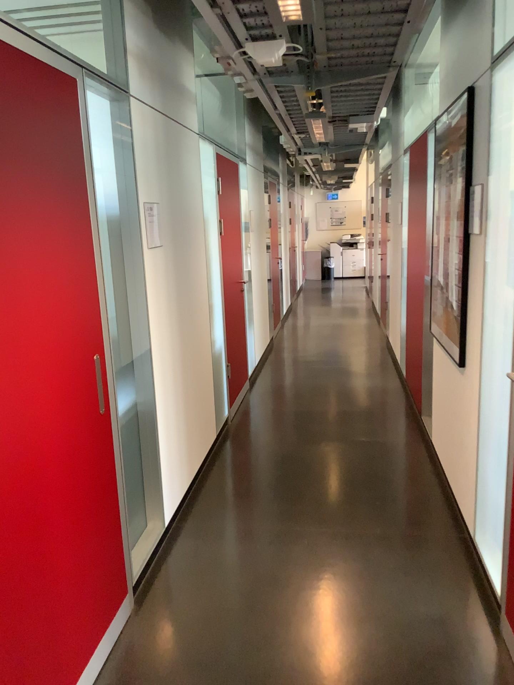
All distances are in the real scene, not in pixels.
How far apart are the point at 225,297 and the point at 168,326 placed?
1594 millimetres

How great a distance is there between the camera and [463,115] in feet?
8.43

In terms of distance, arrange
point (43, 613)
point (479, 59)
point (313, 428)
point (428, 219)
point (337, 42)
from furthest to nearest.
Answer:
point (313, 428)
point (428, 219)
point (337, 42)
point (479, 59)
point (43, 613)

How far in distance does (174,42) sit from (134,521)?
2614mm

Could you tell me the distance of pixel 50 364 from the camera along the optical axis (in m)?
1.77

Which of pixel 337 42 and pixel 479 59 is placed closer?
pixel 479 59

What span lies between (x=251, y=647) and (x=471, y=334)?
5.19ft

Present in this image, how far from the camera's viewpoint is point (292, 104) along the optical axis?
391 centimetres

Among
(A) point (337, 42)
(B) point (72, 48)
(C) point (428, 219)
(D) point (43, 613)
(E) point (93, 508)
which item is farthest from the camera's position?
(C) point (428, 219)

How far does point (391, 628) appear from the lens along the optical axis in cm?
223

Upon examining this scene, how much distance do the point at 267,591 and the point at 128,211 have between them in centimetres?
178

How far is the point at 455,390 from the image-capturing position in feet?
9.49

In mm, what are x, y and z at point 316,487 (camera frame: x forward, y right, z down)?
(3416, 360, 913)

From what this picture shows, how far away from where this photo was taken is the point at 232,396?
494 cm

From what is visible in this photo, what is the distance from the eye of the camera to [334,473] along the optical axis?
11.8 ft

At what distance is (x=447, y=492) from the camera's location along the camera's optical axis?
3316mm

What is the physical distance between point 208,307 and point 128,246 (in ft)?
4.71

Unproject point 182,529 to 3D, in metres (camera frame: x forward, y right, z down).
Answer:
(3.00, -0.39, 1.03)

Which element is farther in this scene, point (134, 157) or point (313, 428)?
point (313, 428)

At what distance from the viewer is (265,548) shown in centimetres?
280

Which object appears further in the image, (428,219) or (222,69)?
(428,219)

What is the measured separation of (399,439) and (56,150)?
3.14 meters

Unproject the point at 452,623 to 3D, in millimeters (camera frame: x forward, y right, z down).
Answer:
(2240, 774, 1136)
